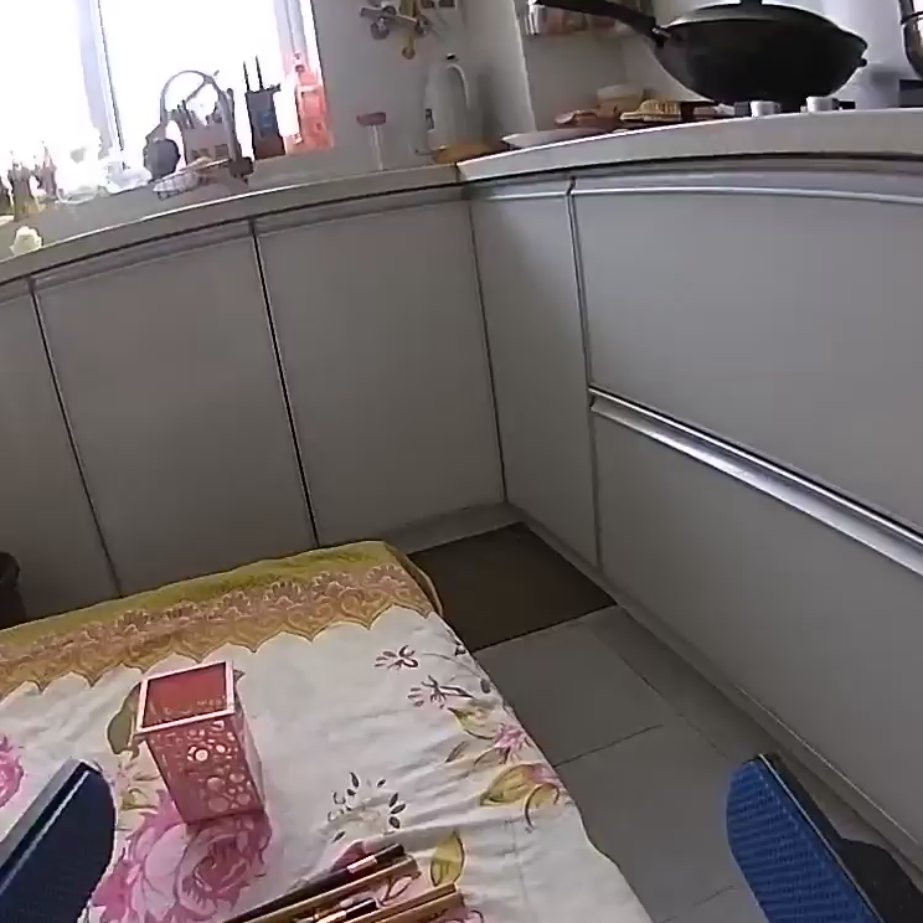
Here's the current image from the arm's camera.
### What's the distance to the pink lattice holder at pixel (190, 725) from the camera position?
~0.528 m

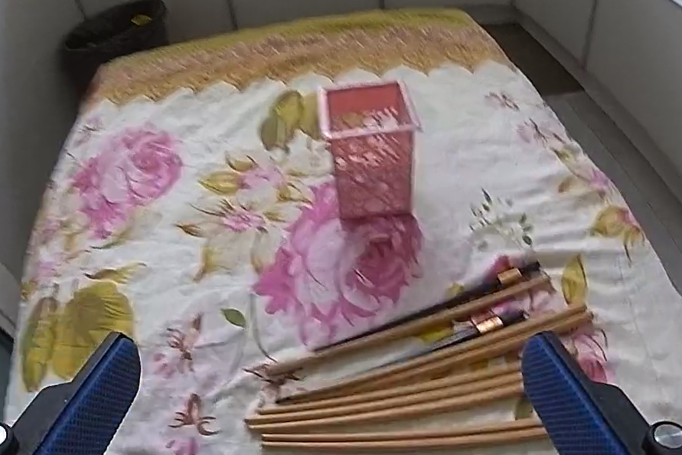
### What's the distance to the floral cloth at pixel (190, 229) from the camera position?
~0.447 m

